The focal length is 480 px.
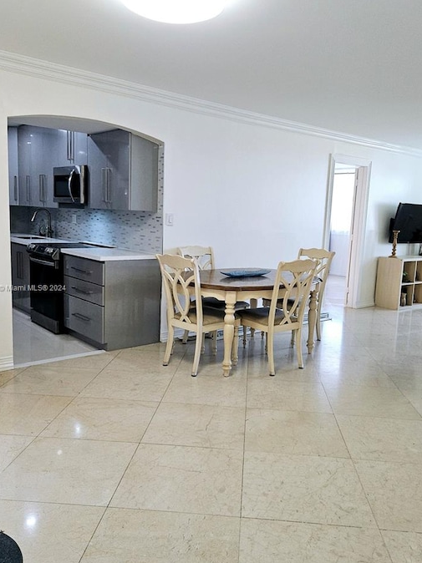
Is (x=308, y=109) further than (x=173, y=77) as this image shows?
Yes

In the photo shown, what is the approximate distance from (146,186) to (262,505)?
320cm

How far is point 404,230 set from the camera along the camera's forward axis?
7.11m

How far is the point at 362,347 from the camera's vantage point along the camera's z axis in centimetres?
479

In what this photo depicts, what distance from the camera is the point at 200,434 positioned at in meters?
2.78

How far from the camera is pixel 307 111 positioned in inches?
191

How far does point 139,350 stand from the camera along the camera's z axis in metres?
4.45

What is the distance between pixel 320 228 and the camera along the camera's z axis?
6012 millimetres

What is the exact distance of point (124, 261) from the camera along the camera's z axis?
171 inches

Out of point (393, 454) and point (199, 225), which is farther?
point (199, 225)

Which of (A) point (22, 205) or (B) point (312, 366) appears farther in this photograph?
(A) point (22, 205)

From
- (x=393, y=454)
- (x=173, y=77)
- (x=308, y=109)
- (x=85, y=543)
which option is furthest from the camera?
(x=308, y=109)

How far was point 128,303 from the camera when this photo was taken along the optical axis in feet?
14.5

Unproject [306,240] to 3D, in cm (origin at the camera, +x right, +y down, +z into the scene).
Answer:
(118, -50, 590)

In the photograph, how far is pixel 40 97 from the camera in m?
3.74

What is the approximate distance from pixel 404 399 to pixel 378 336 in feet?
6.42

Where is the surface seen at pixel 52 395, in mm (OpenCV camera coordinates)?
(-1088, 784, 3307)

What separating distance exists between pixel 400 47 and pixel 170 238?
8.25 feet

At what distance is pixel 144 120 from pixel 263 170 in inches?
60.0

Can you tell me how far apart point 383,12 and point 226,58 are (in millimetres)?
1153

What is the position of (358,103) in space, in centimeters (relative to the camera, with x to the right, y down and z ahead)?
(138, -166, 444)

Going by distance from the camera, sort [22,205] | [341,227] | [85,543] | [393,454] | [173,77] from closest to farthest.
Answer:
[85,543] → [393,454] → [173,77] → [22,205] → [341,227]

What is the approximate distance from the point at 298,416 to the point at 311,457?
1.74ft
